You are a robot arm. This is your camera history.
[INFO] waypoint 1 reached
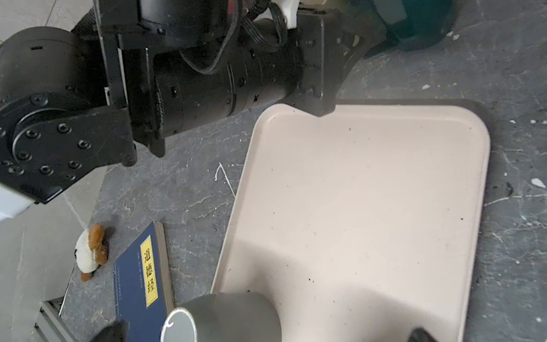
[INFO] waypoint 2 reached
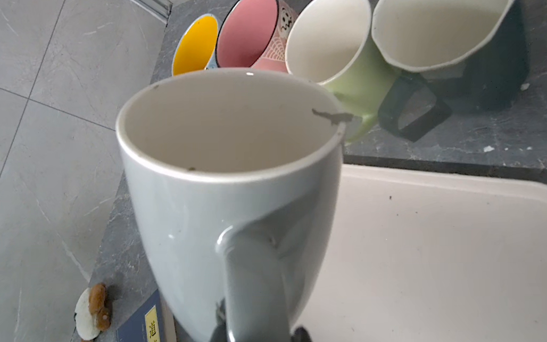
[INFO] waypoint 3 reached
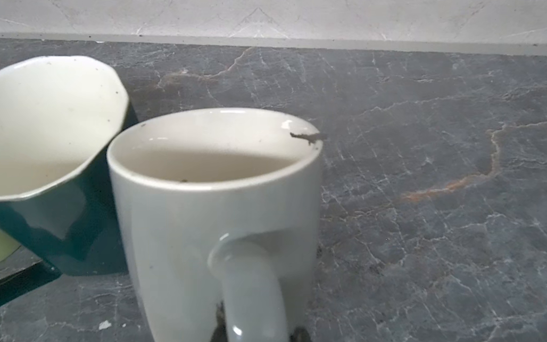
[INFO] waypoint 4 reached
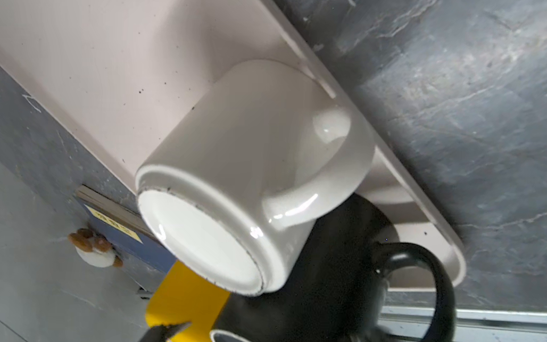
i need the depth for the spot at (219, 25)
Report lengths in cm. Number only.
18.0
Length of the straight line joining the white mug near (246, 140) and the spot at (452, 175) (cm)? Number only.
10.5
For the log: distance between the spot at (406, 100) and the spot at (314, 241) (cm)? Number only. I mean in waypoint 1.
16.6
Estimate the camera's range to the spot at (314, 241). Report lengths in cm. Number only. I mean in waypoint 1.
38.8
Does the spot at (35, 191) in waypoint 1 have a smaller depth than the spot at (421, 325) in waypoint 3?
yes
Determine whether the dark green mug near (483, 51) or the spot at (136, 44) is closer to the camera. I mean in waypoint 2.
dark green mug near (483, 51)
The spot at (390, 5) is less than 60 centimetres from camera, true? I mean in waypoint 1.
yes
